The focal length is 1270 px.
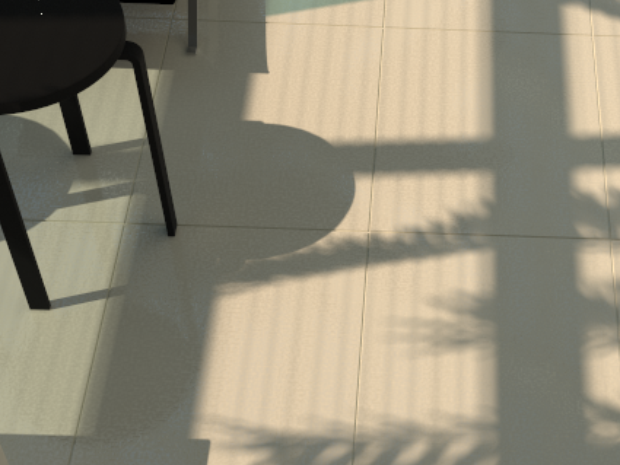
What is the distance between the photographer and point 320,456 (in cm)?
372

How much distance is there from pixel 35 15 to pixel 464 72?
1699 millimetres

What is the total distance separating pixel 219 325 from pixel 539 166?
4.30 feet

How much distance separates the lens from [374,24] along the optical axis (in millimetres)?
5213

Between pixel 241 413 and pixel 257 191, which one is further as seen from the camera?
pixel 257 191

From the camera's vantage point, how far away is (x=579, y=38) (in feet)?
16.8

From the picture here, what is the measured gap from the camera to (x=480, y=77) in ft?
16.2

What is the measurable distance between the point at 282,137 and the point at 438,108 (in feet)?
1.94

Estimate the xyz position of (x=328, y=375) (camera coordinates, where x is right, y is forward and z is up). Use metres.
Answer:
(0.06, 3.94, -0.44)

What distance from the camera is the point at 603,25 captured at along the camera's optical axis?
5.16 m

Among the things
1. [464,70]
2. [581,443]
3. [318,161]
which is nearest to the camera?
[581,443]

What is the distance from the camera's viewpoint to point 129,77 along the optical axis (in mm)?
5025

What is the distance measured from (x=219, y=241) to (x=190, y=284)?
8.5 inches

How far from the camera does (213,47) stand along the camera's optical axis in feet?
16.9

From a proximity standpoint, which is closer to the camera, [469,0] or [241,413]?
[241,413]

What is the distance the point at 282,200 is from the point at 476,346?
92 cm

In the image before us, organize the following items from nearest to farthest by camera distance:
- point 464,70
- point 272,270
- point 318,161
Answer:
point 272,270
point 318,161
point 464,70

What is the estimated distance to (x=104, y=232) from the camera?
4.44 m

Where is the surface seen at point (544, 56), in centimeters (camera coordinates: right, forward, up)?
(91, 503, 68)

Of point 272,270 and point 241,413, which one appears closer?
point 241,413

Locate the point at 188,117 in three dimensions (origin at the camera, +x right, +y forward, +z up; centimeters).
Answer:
(-43, 485, 40)

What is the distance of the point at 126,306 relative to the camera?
4.19 meters

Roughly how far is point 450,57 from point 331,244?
110 centimetres
